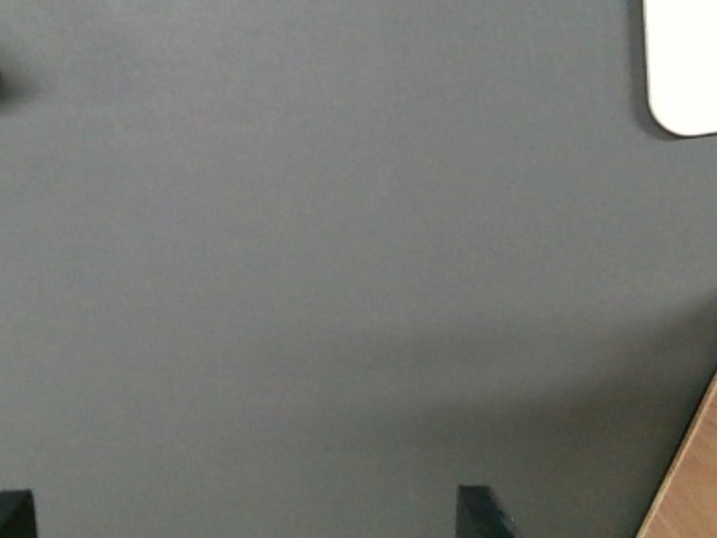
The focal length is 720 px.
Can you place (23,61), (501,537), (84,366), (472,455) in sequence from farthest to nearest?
1. (472,455)
2. (84,366)
3. (23,61)
4. (501,537)

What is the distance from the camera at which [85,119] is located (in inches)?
22.43

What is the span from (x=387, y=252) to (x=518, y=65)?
18.4 centimetres

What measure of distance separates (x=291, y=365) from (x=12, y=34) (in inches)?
14.10

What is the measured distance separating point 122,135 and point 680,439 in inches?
21.76

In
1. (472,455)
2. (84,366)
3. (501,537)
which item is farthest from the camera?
(472,455)

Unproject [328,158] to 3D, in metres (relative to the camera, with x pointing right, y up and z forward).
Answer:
(-0.026, 0.092, 0.592)

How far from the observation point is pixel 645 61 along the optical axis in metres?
0.598

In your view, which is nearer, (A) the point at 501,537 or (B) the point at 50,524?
(A) the point at 501,537

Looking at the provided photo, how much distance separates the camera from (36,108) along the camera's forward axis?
0.565 meters

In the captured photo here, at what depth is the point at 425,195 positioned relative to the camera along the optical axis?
23.79 inches

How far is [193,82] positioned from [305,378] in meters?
0.268

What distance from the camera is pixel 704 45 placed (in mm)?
595

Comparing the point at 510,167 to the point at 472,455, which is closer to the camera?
the point at 510,167

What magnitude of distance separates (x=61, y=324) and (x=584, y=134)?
46.9 centimetres

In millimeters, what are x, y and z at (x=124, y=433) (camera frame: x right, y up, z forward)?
(-209, -147, 625)

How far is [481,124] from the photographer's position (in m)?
0.597

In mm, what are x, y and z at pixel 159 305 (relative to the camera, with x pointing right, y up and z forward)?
(-171, -32, 605)

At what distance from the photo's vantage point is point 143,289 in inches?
23.66

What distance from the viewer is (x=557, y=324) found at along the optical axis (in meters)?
0.635

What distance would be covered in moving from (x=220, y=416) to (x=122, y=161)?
0.778 feet

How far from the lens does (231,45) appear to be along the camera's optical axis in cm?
56.8
